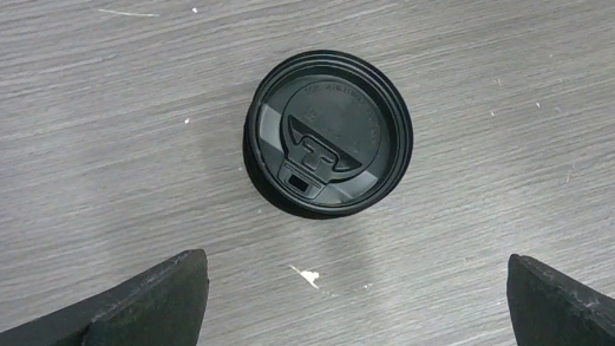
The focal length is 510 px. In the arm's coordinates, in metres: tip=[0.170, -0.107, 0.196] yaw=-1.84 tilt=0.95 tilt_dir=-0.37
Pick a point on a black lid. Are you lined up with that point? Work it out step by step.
Black lid: pixel (328, 130)
Spot straight below the gripper: (321, 251)
Gap right in the picture ≈ 0.001 m
Gap up in the picture ≈ 0.070 m
Picture right, in the arm's axes = (cos(yaw), sin(yaw)) = (cos(-1.84), sin(-1.84)) = (-0.266, -0.964)
Picture up, in the arm's axes = (-sin(yaw), cos(yaw)) = (0.964, -0.266)
Move = gap right × picture right + gap up × picture up = 0.001 × (-0.266, -0.964) + 0.070 × (0.964, -0.266) = (0.067, -0.020) m
New position = tip + move = (0.170, -0.107) + (0.067, -0.020) = (0.237, -0.127) m
Distance to move = √(0.067² + (-0.020)²) = 0.070 m
Lined up (within 0.02 m)? 0.070 ≥ 0.02, so no
